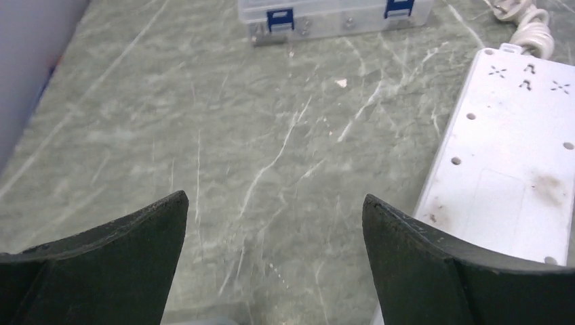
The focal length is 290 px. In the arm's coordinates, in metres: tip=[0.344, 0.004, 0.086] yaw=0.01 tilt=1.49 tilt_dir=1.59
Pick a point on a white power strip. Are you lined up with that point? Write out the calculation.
White power strip: at (498, 193)
Going straight down, the gripper lands at: (287, 245)
Error right in the picture: about 0.133 m
Error up in the picture: about 0.017 m
Picture right, in the arm's axes = (cos(yaw), sin(yaw)) = (cos(0.01), sin(0.01)) = (1.000, 0.010)
Picture up, in the arm's axes = (-sin(yaw), cos(yaw)) = (-0.010, 1.000)
Move = error right * picture right + error up * picture up = 0.133 * (1.000, 0.010) + 0.017 * (-0.010, 1.000) = (0.133, 0.018) m
Target = tip + move = (0.344, 0.004) + (0.133, 0.018) = (0.477, 0.022) m
Length of the move = sqrt(0.133^2 + 0.018^2) = 0.134 m
Lined up (within 0.02 m)? 0.134 >= 0.02, so no
